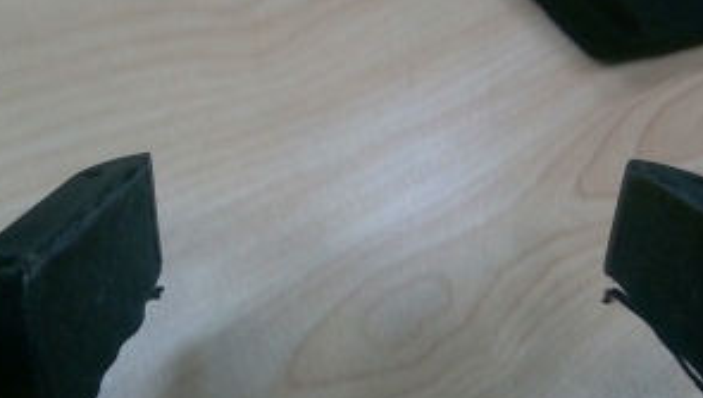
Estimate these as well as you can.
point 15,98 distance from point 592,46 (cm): 20
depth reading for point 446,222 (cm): 14
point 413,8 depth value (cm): 20
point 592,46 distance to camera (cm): 19
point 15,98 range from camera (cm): 14
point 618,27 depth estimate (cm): 19
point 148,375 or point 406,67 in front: point 148,375
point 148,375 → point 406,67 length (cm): 12
